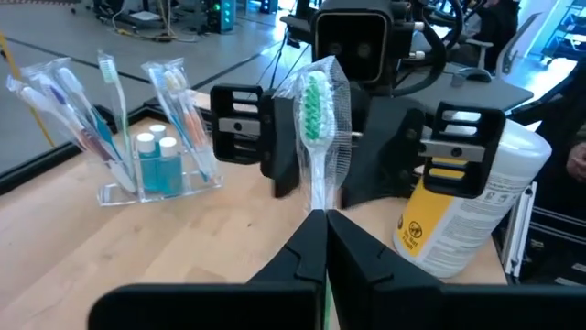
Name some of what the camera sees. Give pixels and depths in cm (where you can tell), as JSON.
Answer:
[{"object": "yellow label", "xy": [417, 230], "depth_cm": 40.6}, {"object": "green-bristled toothbrush", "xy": [318, 120]}]

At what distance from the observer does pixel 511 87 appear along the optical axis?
3.563 ft

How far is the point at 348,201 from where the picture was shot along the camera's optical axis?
0.129 meters

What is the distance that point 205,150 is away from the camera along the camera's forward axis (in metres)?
0.473

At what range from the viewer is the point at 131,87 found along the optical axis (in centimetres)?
272.5

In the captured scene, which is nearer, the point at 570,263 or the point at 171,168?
the point at 171,168

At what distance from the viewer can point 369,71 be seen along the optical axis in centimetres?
19.6

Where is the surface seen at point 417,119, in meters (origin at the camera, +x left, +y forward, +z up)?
(-0.068, 0.164, 0.027)

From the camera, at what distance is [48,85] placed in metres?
0.338

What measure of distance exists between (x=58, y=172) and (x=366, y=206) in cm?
51.0

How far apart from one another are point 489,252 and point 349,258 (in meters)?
0.518

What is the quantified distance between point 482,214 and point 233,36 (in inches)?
198.86

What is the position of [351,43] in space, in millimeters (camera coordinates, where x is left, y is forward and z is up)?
(-36, 189, 79)

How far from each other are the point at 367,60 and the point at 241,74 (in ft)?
11.128

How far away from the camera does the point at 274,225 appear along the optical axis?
0.451m

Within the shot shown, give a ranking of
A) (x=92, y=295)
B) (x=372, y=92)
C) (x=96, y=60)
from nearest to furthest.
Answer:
1. (x=372, y=92)
2. (x=92, y=295)
3. (x=96, y=60)

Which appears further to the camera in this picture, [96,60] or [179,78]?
[96,60]

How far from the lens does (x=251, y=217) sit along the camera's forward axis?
0.458 m
